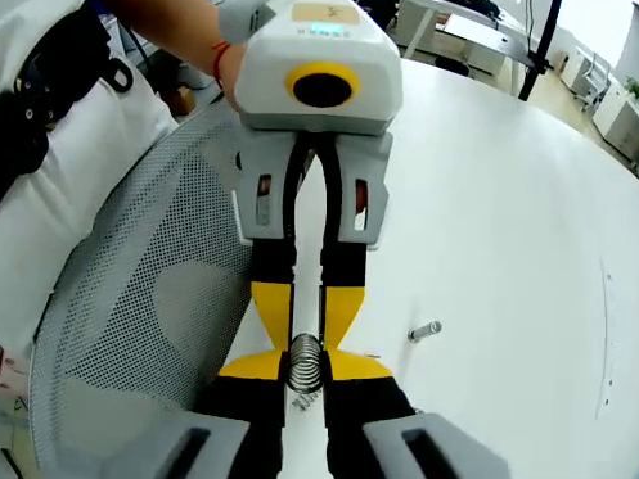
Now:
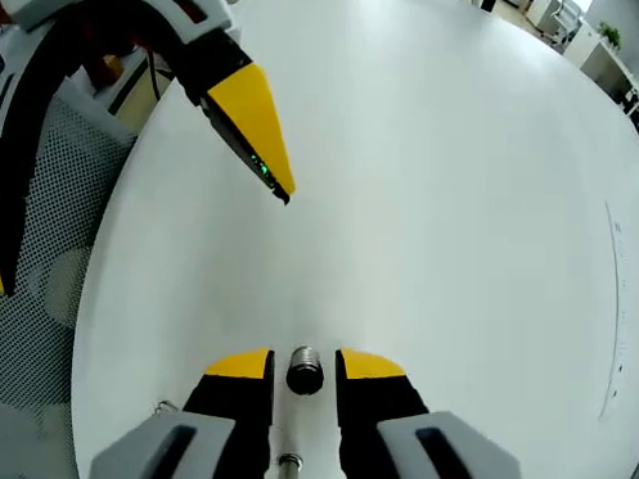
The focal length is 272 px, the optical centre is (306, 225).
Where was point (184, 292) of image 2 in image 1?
hidden
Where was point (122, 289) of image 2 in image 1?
[299, 292]
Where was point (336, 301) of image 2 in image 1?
[435, 305]
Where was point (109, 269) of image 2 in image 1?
hidden
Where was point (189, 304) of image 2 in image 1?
hidden
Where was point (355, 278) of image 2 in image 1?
[444, 293]
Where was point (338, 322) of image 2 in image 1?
[436, 317]
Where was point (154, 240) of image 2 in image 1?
hidden
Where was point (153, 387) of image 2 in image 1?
hidden
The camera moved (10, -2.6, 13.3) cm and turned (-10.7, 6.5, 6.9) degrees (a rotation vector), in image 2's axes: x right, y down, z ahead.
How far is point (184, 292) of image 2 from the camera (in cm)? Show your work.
In image 1: hidden, so can't triangulate
Estimated depth ≈ 16.5 cm
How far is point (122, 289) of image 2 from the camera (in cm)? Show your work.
In image 1: (299, 292)
Lens distortion: too large to triangulate
Estimated depth ≈ 16.3 cm
